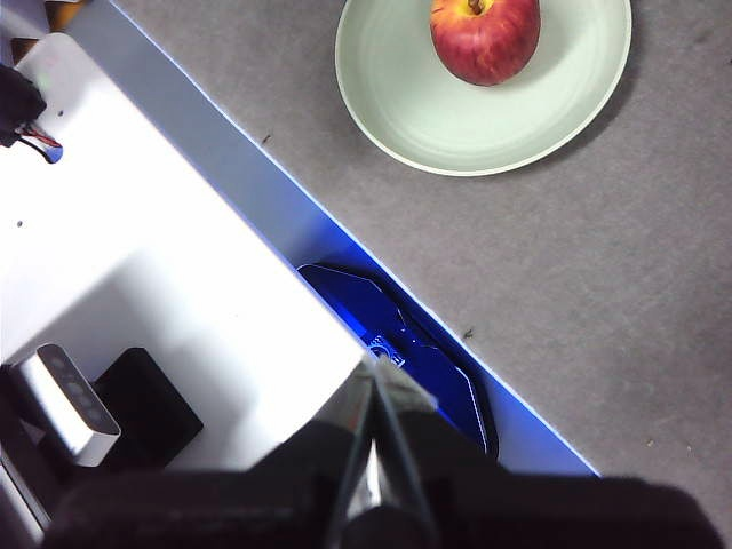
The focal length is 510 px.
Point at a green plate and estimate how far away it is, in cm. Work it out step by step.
Pixel: (458, 127)
Edge pixels: (340, 88), (614, 88)
Apparent span = 614 - 340 = 274 px
Actual span ~ 18.7 cm
Distance = focal length * actual span / apparent span = 510 * 18.7 / 274 = 34.8 cm
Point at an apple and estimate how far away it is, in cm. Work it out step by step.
Pixel: (486, 38)
Edge pixels: (434, 43), (536, 43)
Apparent span = 536 - 434 = 102 px
Actual span ~ 6.4 cm
Distance = focal length * actual span / apparent span = 510 * 6.4 / 102 = 32.0 cm
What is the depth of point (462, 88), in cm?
37.8
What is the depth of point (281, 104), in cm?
41.3
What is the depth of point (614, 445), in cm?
32.4
